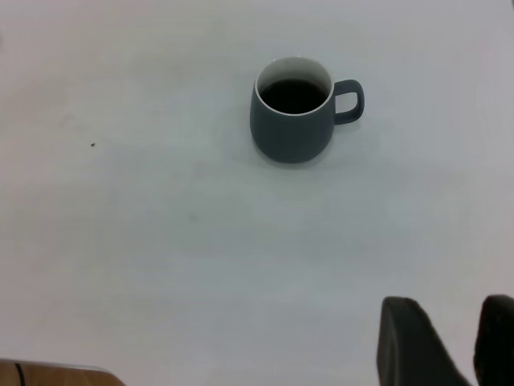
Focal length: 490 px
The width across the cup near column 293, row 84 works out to 110 mm.
